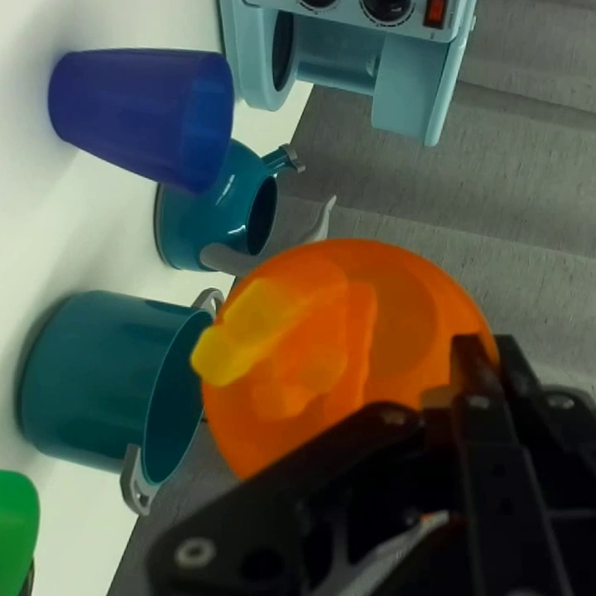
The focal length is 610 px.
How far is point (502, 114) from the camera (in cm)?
129.2
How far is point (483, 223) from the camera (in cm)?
117.3
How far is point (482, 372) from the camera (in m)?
0.143
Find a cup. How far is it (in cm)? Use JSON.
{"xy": [141, 102], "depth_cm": 30.8}
